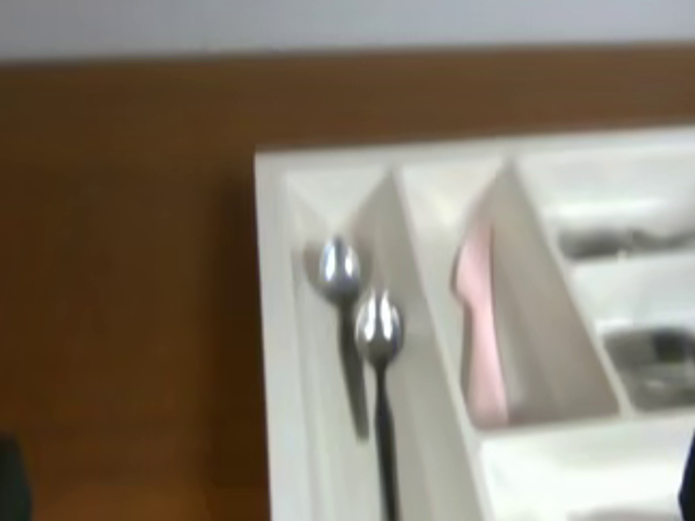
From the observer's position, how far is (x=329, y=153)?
0.469 metres

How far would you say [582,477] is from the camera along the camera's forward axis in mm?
345

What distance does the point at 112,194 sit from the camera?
1.664ft

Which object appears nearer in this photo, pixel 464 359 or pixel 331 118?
pixel 464 359

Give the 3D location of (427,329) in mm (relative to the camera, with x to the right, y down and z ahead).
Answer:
(44, 37, 383)

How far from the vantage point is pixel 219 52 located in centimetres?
63.9

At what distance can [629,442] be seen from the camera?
34.0 centimetres

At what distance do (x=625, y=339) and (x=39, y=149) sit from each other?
44.5 centimetres

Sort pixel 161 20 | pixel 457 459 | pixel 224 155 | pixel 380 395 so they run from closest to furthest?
1. pixel 457 459
2. pixel 380 395
3. pixel 224 155
4. pixel 161 20

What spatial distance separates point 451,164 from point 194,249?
18.3 centimetres

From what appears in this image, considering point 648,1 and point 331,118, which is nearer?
point 331,118

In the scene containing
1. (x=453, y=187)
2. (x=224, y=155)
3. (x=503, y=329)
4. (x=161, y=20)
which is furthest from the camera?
(x=161, y=20)

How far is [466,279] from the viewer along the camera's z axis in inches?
17.67

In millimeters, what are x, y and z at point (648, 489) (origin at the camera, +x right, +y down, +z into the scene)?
(151, 115, 351)

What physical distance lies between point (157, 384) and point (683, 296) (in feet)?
1.055

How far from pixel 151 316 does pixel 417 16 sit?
1.228 ft

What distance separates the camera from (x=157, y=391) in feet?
1.310

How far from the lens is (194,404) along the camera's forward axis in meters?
0.393

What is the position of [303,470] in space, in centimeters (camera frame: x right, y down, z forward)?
(-2.0, 9.4, 31.8)

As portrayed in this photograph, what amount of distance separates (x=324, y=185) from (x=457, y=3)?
10.74 inches

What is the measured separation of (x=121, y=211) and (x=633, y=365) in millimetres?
352

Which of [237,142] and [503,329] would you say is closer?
[503,329]

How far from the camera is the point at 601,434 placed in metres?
0.336
